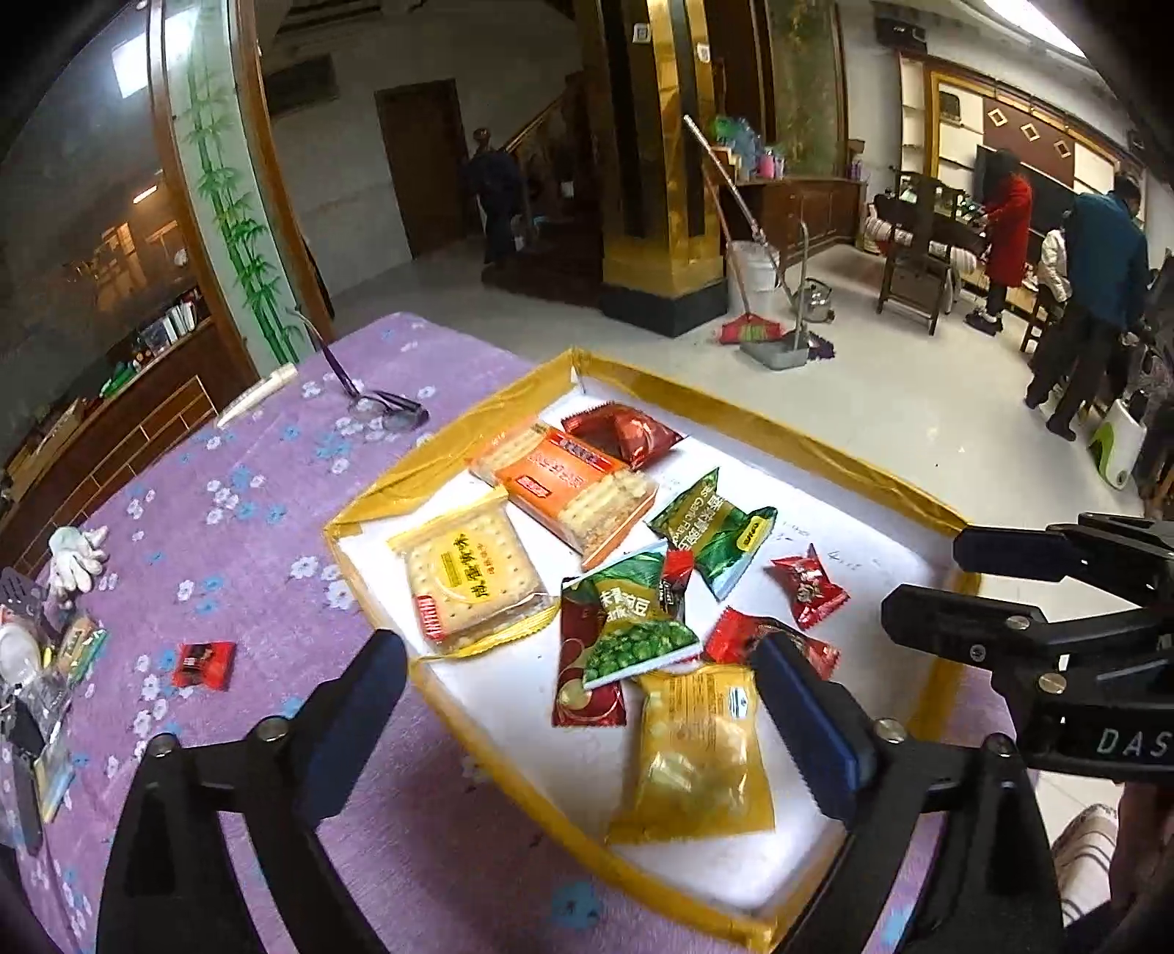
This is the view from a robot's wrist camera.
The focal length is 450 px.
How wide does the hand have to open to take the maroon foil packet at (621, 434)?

approx. 3.3 cm

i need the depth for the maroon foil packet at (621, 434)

approx. 27.7 cm

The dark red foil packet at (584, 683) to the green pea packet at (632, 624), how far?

approx. 3.8 cm

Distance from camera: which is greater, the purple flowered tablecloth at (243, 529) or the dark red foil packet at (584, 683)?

the purple flowered tablecloth

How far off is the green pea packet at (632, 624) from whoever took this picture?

approx. 17.6 cm

